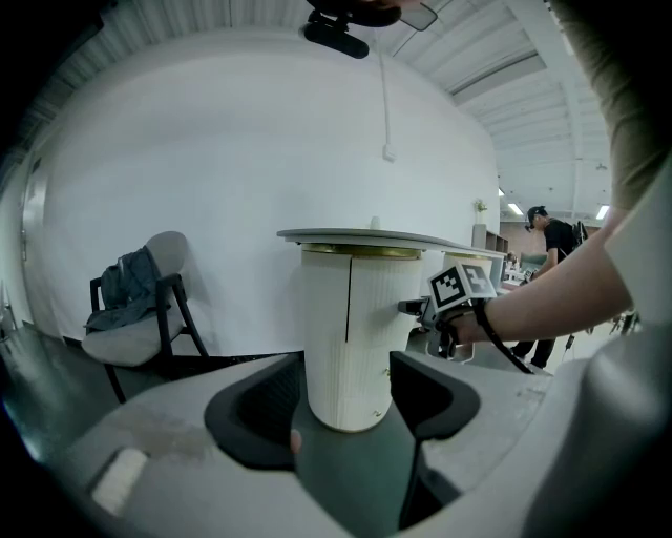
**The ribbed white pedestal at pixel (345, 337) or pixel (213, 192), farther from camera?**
Comparing how far the ribbed white pedestal at pixel (345, 337) and pixel (213, 192) are from the camera, the farther is pixel (213, 192).

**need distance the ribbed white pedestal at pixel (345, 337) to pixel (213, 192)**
The direct distance between the ribbed white pedestal at pixel (345, 337) and pixel (213, 192) works out to 848 mm.

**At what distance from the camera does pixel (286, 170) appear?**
From the viewpoint of this photo, pixel (286, 170) is 689 mm away.

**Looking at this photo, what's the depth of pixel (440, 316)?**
The distance from the camera to pixel (440, 316) is 226 mm.

